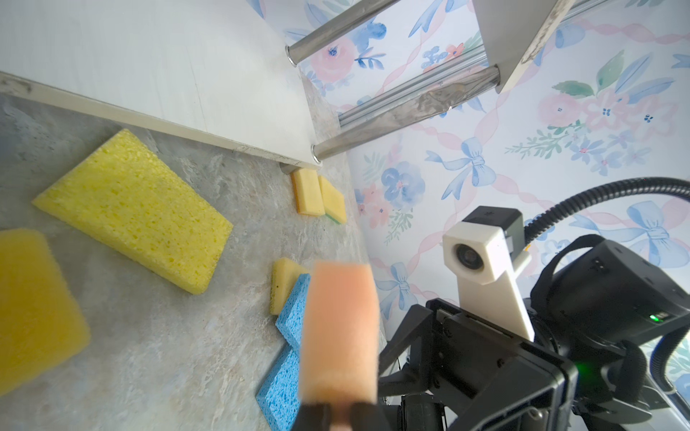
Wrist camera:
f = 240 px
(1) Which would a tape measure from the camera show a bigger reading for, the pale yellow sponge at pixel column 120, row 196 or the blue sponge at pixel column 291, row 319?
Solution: the blue sponge
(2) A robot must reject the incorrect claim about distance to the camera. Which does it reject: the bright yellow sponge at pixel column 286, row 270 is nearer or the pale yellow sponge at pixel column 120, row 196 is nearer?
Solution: the bright yellow sponge is nearer
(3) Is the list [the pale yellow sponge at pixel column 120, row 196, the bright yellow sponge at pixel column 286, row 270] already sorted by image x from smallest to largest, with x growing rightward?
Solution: yes
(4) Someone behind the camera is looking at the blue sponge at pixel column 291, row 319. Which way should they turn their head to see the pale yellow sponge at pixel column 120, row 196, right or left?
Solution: left
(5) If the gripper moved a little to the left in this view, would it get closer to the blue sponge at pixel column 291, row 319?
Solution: yes
